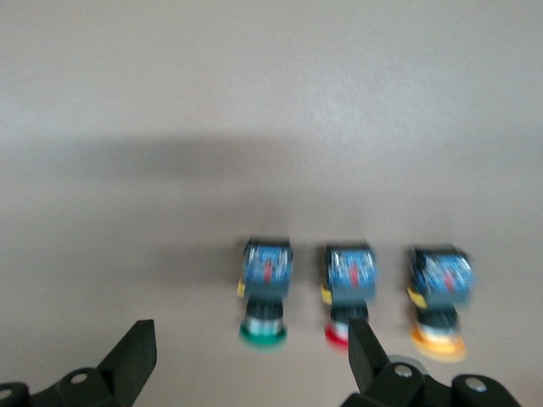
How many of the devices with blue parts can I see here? There are three of them.
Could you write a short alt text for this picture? Three push-button switches with green, red and yellow ends stand in a row on a plain grey surface near a black gripper.
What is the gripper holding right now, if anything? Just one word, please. Nothing
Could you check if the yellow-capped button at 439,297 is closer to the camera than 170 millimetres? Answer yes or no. no
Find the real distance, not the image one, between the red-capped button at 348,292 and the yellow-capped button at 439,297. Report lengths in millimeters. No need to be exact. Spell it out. sixty-seven millimetres
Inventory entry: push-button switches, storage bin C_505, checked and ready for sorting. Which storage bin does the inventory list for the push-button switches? Bin C_505
